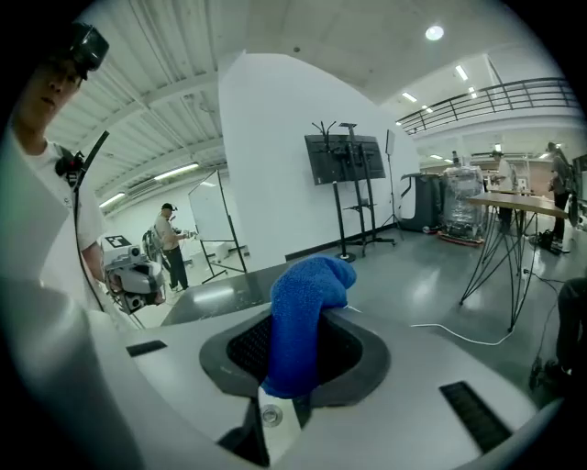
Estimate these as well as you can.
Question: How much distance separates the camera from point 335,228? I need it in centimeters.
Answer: 216.0 cm

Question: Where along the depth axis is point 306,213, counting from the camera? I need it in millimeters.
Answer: 1953 mm

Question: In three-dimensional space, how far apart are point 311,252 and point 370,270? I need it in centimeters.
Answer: 94.3 cm

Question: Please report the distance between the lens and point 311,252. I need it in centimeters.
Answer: 213.2 cm

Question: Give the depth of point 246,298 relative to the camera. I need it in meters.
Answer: 0.431 m

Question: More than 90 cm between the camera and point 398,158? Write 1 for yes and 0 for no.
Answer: 1

